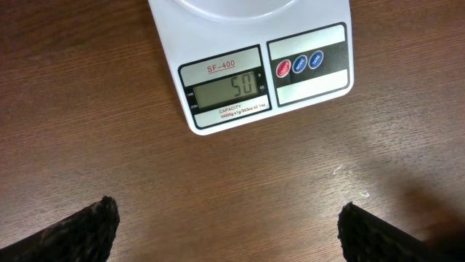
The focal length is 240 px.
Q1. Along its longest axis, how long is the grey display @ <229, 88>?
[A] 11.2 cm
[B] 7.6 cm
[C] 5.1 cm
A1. [C]

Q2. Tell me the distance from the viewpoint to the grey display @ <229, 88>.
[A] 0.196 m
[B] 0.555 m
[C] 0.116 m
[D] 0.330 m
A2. [A]

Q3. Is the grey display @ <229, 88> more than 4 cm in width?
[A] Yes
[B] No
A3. [B]

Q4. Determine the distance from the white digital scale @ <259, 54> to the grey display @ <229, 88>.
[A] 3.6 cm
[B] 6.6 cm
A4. [A]

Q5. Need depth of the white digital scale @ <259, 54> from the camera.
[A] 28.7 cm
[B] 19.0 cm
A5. [B]

